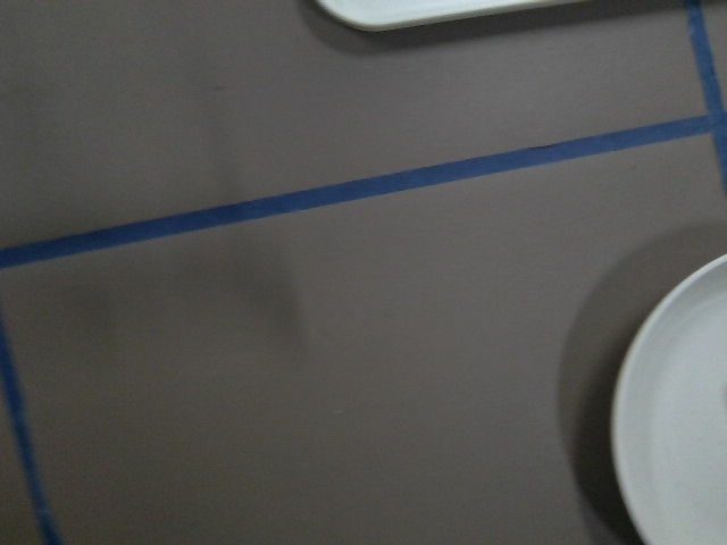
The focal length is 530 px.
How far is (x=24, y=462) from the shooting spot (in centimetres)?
28.3

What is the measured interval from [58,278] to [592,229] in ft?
0.950

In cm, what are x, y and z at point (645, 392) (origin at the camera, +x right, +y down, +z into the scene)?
(15.1, 6.3, 28.3)

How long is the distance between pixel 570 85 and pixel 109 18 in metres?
0.252

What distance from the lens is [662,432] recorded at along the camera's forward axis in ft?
0.941

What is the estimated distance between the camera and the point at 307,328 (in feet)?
0.935

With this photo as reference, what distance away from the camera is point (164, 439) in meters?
0.285

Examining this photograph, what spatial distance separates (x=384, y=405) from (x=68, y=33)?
0.262 metres

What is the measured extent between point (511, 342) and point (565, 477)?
0.080 meters

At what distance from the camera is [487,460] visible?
28.8 centimetres

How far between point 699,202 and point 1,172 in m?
0.379

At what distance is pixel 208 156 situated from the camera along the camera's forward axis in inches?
11.14

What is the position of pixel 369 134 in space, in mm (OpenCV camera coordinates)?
(3, -76, 285)

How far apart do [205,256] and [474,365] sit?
157 millimetres

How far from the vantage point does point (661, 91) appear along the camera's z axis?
0.291m

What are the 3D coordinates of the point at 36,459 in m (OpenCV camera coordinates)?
(-0.176, 0.099, 0.283)

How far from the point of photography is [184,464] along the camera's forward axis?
0.285m

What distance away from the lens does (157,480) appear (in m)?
0.285
